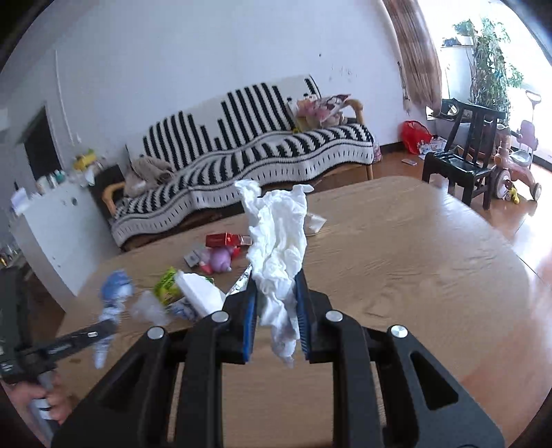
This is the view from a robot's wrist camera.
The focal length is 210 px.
depth to the spot at pixel (x=292, y=155) - 1.062 m
the spot at pixel (x=229, y=329) camera depth - 0.076 m
farthest of the spot at pixel (x=269, y=360) and the white tissue at (x=279, y=234) - the spot at pixel (x=269, y=360)
the spot at pixel (x=372, y=100) observed depth - 1.707 m
